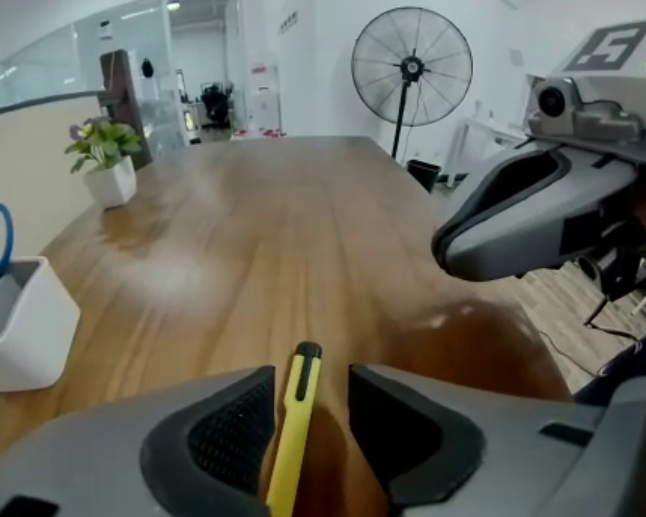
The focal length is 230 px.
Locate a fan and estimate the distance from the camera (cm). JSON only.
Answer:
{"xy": [411, 68], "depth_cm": 115.0}

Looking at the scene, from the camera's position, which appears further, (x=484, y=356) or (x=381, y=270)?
(x=381, y=270)

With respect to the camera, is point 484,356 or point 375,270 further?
point 375,270

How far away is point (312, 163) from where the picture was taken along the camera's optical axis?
41.2 cm

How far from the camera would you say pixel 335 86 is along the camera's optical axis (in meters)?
1.355

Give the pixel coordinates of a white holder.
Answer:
(2, 330)

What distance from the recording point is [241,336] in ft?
0.469

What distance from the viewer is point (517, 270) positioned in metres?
0.084

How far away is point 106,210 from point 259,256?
0.324 metres

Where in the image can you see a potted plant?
(103, 159)

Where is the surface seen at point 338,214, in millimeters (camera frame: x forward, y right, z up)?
(265, 18, 52)

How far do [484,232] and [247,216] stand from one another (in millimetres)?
239

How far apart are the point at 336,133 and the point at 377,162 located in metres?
1.382

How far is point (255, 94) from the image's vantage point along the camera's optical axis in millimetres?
2046

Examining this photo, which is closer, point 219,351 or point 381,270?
point 219,351

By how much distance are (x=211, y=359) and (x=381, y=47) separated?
5.853ft

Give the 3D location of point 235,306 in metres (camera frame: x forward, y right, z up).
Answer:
(0.161, -0.065, -0.037)

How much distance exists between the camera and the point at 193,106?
3.886m

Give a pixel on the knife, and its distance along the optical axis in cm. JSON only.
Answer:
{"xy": [292, 433], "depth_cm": 9.7}

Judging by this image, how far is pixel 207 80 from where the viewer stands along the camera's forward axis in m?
3.321

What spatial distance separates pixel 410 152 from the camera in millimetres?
1948
